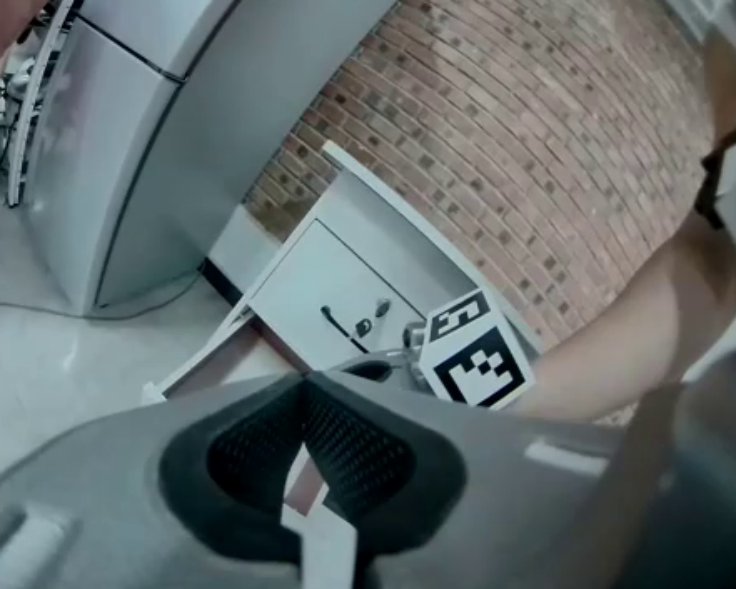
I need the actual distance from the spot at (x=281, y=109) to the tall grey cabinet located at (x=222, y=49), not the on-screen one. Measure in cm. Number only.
33.3
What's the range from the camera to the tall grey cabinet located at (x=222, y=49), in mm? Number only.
263
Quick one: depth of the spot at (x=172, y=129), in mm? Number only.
315
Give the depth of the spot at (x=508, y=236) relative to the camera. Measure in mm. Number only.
855
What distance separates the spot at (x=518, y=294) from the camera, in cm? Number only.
92.2
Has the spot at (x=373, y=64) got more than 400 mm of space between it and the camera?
yes
